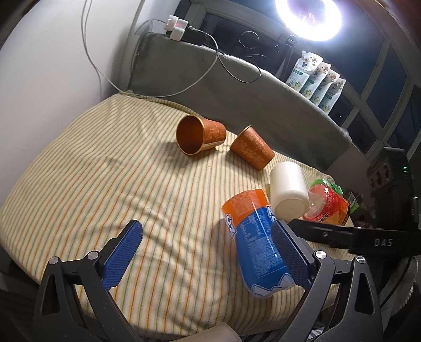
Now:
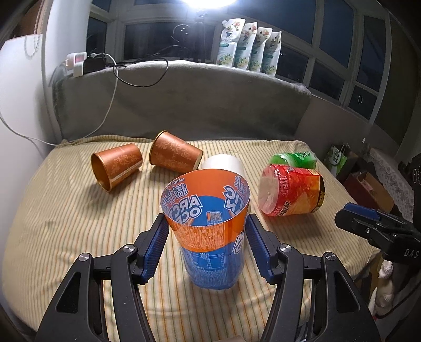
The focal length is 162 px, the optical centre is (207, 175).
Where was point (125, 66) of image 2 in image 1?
[222, 53]
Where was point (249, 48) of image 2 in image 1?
[317, 84]
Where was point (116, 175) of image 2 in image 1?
[207, 143]
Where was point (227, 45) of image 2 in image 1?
[301, 74]
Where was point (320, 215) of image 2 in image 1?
hidden
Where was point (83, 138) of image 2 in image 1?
[153, 97]
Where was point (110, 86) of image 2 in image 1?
[202, 64]
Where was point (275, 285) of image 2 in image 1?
hidden
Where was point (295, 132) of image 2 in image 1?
[327, 169]
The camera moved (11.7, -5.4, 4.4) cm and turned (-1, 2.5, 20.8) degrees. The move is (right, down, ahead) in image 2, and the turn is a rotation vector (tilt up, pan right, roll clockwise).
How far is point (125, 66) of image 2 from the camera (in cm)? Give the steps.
Match in image 1: (222, 53)
Lens distortion: too large to triangulate
Depth ≈ 30.3 cm
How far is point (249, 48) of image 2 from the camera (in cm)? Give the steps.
Match in image 1: (317, 84)
Lens distortion: too large to triangulate
Depth ≈ 45.4 cm
